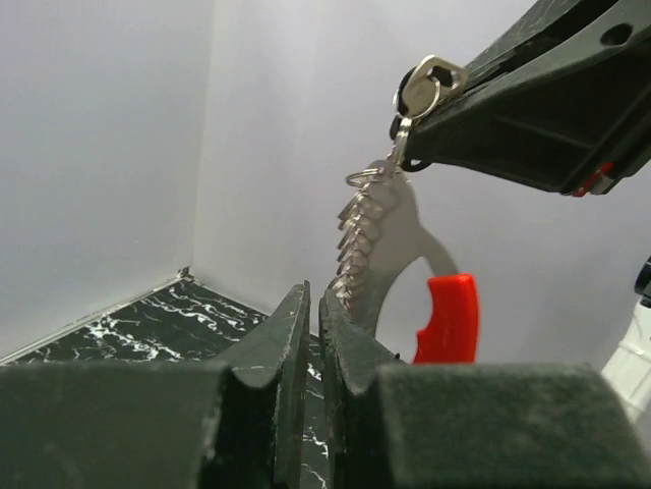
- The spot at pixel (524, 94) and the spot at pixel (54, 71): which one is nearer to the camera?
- The spot at pixel (524, 94)
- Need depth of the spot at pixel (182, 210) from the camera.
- 36.0 in
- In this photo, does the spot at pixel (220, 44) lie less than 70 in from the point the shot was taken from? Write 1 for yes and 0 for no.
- 1
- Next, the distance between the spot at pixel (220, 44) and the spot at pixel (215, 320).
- 21.8 in
